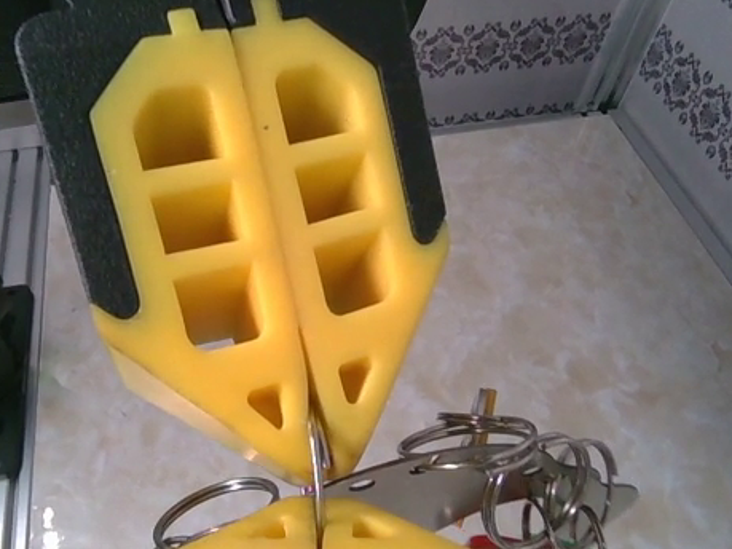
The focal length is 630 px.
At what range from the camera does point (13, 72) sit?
0.350 feet

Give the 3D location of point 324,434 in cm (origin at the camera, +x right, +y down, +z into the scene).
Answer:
(-0.6, 2.3, 8.8)

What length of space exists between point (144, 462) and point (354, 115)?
500 mm

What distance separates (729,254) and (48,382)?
0.720 metres

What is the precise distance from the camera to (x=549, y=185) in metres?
0.760

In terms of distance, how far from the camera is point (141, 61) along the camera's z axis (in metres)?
0.078

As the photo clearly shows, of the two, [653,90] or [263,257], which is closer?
[263,257]

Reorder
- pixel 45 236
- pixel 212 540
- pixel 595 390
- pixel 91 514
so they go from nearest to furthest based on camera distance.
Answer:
pixel 212 540
pixel 91 514
pixel 595 390
pixel 45 236

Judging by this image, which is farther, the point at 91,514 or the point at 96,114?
the point at 91,514

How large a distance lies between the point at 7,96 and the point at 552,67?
0.843 meters

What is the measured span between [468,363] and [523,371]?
53 millimetres

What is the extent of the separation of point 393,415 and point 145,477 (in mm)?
220

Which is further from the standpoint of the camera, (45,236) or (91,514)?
(45,236)

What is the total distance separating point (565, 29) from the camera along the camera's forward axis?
815 millimetres

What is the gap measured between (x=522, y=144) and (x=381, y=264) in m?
0.753

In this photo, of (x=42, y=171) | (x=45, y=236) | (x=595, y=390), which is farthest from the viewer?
(x=42, y=171)

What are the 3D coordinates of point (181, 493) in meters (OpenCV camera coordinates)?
(-0.153, 0.182, 0.503)

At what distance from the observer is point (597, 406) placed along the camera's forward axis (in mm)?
585

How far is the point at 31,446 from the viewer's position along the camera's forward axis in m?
0.516

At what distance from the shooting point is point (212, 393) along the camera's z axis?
3.19 inches

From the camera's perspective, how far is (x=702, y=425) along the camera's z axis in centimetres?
58.3

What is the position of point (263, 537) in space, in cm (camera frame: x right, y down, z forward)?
(-1.3, 3.3, 7.7)

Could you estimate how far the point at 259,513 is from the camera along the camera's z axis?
0.083 m
